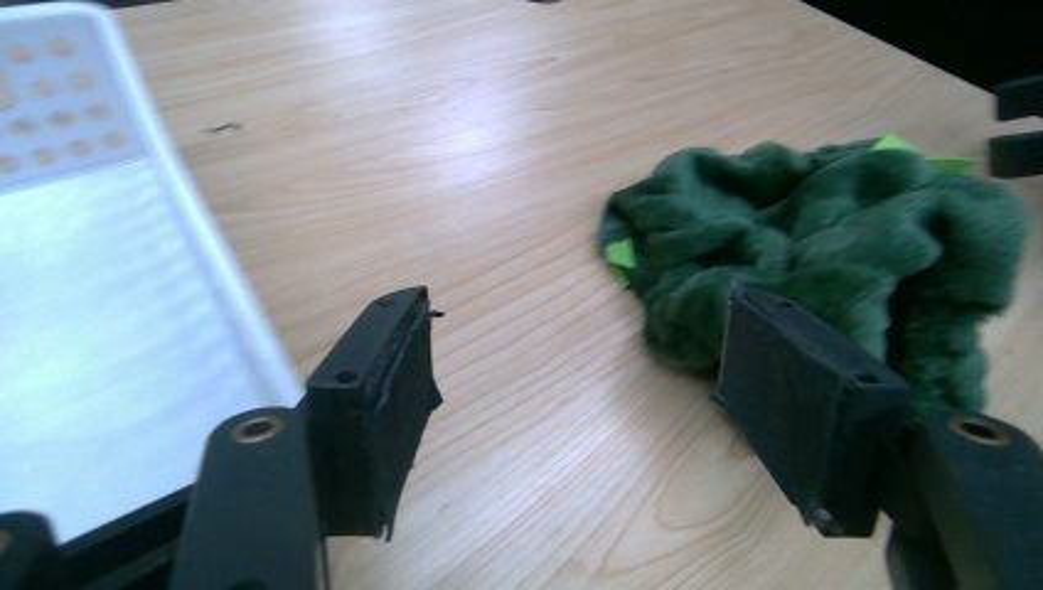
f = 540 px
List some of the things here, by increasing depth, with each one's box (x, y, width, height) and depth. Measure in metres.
1. green cloth: [600, 140, 428, 275]; 0.163 m
2. white plastic basket: [0, 2, 300, 539]; 0.215 m

